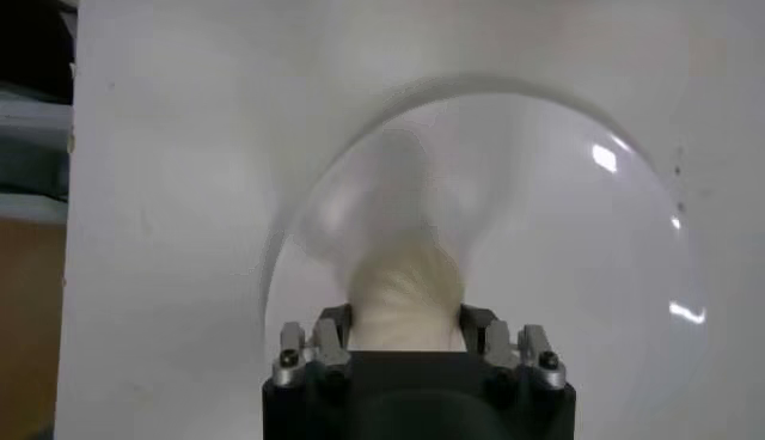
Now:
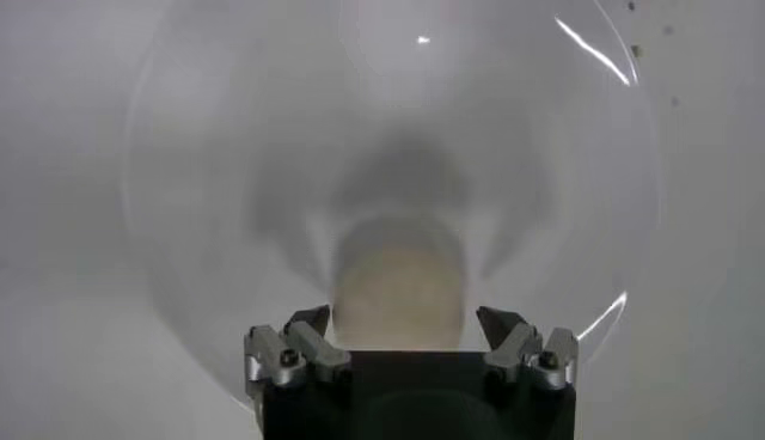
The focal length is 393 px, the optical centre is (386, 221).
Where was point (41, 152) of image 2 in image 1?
[181, 288]
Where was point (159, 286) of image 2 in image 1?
hidden
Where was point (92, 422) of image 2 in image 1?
out of view
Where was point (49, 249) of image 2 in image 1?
[183, 376]
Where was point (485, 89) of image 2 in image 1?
[569, 237]
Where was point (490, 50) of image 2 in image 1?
[574, 204]
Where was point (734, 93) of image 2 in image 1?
out of view
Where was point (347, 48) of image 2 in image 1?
[455, 201]
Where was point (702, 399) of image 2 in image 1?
out of view
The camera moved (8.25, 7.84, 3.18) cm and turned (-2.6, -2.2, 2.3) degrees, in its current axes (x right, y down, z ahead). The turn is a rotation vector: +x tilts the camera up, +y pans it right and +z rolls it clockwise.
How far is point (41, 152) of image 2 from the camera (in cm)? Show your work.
Same point in image 1: (181, 288)
Lens distortion: small
Corrected for the turn = (181, 288) rotated by (2.6, 2.2, -2.3) degrees = (204, 276)
Parallax in x = 204 - 41 = 163 px
Pixels from centre = 204 - 386 = -182 px
Depth = (focal length × move right - pixels from centre × move ahead) / parallax = (393 × 8.25 - (-182) × 3.18) / 163 = (3242.25 - (-578.76)) / 163 = 3821.01 / 163 = 23.4 cm
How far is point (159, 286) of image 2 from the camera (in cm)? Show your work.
Same point in image 1: hidden, so can't triangulate
Depth by eye ≈ 22.4 cm
